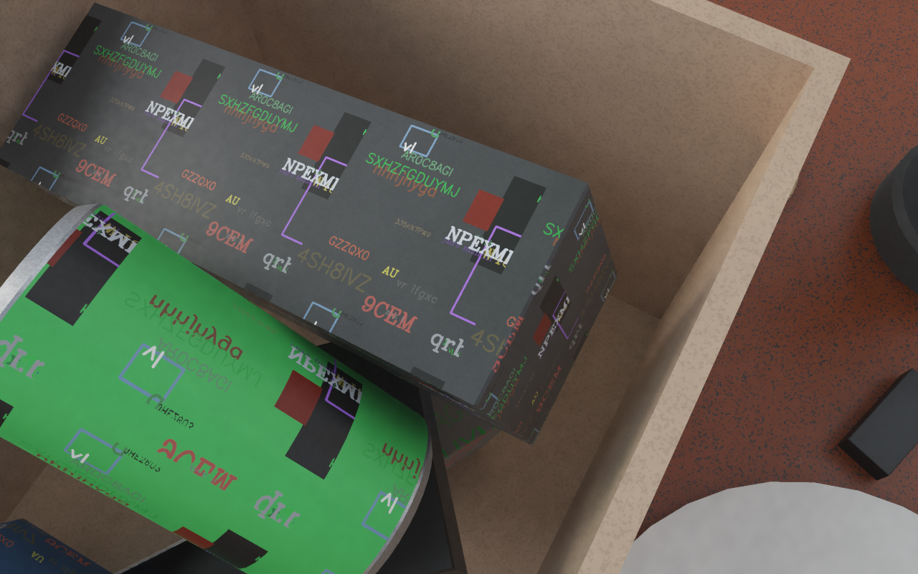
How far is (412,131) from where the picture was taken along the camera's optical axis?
0.246 meters

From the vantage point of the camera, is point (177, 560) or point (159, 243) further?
point (177, 560)

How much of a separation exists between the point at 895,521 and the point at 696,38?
0.271 metres

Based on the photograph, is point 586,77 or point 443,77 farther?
point 443,77

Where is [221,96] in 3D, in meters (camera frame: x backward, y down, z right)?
(-0.271, -0.061, -0.077)

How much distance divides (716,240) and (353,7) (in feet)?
0.586

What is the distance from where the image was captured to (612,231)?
0.406 metres

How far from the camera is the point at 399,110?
1.347 ft

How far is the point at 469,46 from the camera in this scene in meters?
0.339

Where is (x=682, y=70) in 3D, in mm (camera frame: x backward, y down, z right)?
(-290, -75, 77)

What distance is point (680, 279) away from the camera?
412 millimetres

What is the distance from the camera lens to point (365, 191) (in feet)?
0.801

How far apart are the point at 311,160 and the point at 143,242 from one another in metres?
0.056

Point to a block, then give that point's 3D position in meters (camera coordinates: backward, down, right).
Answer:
(886, 429), at (-0.424, 0.072, 0.216)

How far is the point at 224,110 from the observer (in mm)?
268

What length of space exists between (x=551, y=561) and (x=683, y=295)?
0.403ft

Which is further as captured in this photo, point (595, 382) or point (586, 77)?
point (595, 382)

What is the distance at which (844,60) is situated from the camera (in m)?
0.261
